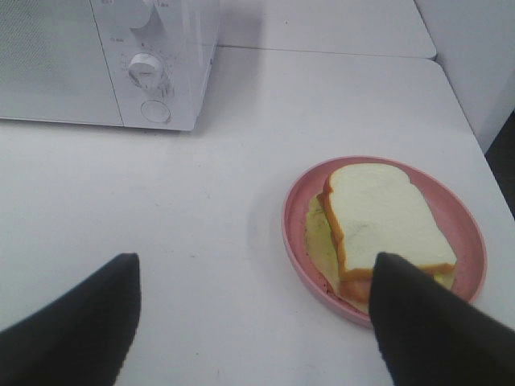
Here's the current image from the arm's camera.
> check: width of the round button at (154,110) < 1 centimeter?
no
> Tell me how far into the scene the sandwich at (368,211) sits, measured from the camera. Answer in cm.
40.3 centimeters
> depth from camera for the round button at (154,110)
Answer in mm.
508 millimeters
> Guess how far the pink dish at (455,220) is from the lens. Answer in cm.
44.2 centimeters
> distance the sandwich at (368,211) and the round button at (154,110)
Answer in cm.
28.8 centimeters
